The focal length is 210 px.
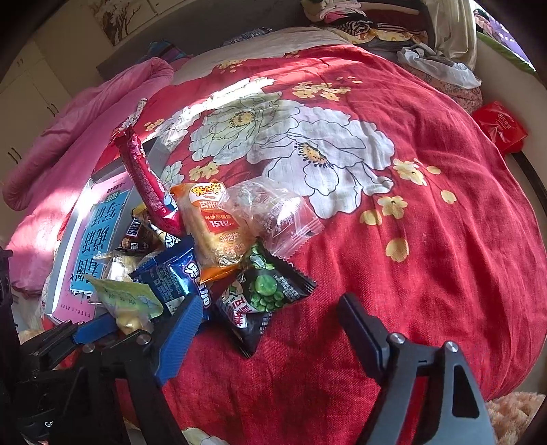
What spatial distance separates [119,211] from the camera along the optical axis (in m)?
0.252

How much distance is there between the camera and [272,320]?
4.97 inches

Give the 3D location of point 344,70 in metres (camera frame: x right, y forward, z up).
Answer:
(0.138, 0.279, 0.317)

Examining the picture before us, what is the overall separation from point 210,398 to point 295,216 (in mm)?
146

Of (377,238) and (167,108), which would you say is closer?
(377,238)

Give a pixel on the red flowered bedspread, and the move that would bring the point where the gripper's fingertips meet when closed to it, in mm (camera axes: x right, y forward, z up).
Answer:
(392,267), offset (78, -10, 18)

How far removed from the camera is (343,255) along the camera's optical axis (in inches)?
5.28

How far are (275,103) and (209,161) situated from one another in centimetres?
12.2

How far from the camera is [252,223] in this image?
0.456ft

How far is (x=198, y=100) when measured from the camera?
1.211ft

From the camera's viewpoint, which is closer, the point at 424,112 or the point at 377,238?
the point at 377,238

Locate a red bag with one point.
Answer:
[499, 126]

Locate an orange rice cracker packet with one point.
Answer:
(215,225)

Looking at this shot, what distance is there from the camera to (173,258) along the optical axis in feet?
0.449

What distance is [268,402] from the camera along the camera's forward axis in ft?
0.337

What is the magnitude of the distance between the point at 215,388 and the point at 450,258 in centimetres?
19.1

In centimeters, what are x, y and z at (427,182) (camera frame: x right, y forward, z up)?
(13.7, 14.1, 5.0)

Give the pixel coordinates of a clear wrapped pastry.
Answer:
[273, 212]

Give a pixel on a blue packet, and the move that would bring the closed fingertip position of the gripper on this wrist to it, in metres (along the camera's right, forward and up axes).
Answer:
[168,274], offset (-0.071, -0.001, 0.013)

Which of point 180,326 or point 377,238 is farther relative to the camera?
point 377,238

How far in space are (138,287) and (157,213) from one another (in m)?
0.065

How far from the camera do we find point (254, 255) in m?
0.129
